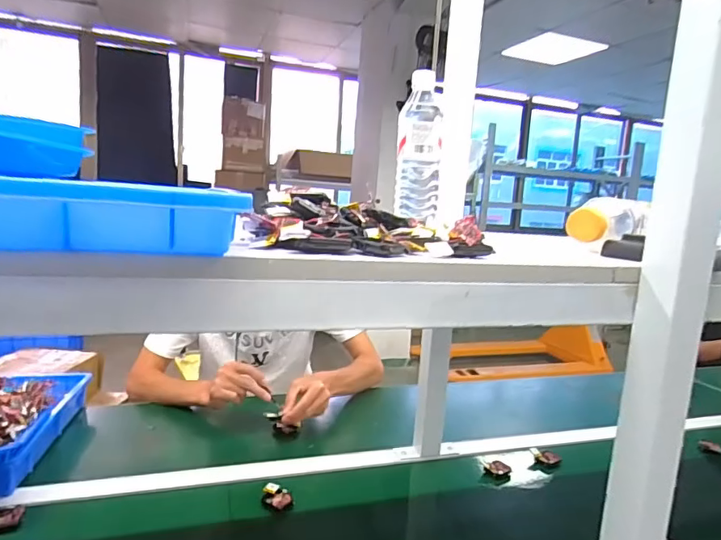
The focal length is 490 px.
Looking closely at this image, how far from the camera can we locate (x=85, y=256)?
12.16 inches

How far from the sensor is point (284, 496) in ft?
2.385

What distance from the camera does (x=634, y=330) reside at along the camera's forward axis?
46.6 centimetres

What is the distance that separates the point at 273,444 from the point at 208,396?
0.158 m

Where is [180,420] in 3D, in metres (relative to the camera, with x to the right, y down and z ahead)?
(-0.376, 0.315, 1.027)

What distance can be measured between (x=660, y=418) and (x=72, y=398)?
948mm

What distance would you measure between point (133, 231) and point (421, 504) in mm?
800

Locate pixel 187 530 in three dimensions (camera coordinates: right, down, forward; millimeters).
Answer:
(-257, 388, 732)

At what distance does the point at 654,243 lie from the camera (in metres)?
0.447

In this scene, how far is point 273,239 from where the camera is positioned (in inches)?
15.51

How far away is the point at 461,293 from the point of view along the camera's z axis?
410 mm

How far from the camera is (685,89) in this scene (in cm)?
42.1

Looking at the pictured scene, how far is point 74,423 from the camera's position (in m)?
0.942

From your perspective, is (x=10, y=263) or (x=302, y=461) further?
(x=302, y=461)

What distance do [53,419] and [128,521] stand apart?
251 millimetres

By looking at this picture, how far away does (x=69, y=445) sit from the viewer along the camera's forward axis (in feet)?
2.917

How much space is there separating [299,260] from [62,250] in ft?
0.494

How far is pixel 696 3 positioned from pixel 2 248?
1.789ft

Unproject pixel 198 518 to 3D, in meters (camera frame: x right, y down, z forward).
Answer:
(-0.241, 0.369, 0.730)

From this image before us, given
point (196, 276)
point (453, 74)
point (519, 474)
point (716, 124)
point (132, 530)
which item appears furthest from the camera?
point (519, 474)

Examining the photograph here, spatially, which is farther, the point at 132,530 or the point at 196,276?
the point at 132,530

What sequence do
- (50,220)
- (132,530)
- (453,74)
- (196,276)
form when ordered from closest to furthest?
(50,220) → (196,276) → (132,530) → (453,74)

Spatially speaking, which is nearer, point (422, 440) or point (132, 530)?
point (132, 530)
